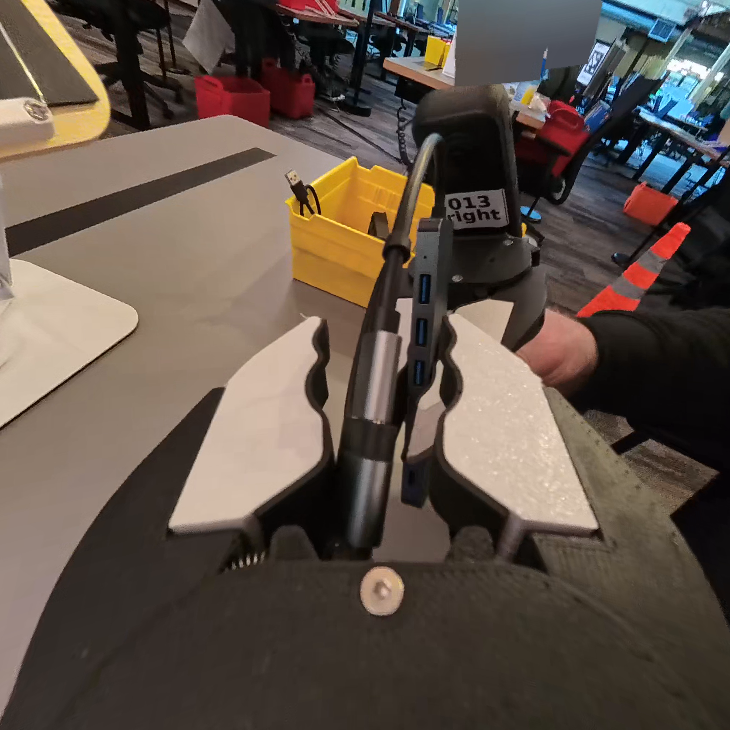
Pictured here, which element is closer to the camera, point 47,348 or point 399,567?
point 399,567

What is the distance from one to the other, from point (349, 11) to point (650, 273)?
4.169 meters

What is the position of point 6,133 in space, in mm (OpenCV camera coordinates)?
(-212, -139, 215)

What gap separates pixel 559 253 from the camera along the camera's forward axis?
8.144 feet

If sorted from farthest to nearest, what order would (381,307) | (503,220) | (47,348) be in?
1. (47,348)
2. (503,220)
3. (381,307)

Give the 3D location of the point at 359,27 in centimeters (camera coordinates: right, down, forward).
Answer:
(-4.2, -348.7, 342.7)

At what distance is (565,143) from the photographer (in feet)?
5.741

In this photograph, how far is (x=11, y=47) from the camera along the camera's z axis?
0.232m

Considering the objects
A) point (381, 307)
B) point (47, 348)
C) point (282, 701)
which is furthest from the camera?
point (47, 348)

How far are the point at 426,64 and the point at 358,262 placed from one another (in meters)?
2.007

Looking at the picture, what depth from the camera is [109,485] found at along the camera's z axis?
26.2cm

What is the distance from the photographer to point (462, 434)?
7.8 cm

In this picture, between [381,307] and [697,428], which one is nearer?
[381,307]

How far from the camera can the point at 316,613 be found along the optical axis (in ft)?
0.161

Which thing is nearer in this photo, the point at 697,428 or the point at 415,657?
the point at 415,657

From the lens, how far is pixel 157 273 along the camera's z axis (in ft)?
1.342

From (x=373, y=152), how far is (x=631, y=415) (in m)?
3.239

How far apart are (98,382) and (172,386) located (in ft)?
0.181

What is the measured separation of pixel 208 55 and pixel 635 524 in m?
4.016

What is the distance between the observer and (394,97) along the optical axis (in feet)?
14.803

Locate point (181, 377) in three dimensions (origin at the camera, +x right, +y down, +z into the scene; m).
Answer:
(-0.164, 0.009, 0.329)

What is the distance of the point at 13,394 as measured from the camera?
28.5 centimetres
